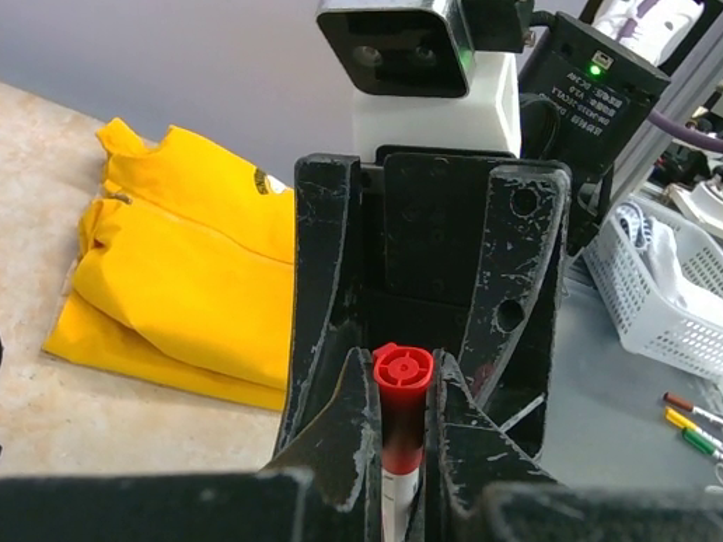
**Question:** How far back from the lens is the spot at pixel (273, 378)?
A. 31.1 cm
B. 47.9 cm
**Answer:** B

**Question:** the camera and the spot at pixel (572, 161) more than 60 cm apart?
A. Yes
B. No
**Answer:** B

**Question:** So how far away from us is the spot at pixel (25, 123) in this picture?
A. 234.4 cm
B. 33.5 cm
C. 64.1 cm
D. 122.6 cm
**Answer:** C

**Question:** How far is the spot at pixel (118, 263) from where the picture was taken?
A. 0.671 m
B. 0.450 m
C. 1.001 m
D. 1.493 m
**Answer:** B

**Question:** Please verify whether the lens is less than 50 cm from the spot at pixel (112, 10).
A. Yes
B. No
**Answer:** B

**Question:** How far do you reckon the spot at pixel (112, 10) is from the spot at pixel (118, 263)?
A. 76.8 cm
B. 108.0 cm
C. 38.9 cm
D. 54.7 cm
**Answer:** C

